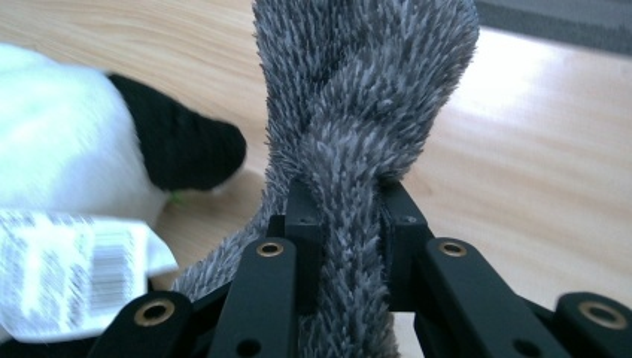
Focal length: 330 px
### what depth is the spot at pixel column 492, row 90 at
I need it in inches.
10.5 in

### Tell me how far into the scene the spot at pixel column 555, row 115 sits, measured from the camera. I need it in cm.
24.9 cm

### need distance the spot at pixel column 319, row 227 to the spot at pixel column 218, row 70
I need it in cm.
26.9 cm

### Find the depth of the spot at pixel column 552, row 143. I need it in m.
0.237 m

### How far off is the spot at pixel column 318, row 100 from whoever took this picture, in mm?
94 mm

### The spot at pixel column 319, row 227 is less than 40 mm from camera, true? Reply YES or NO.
NO

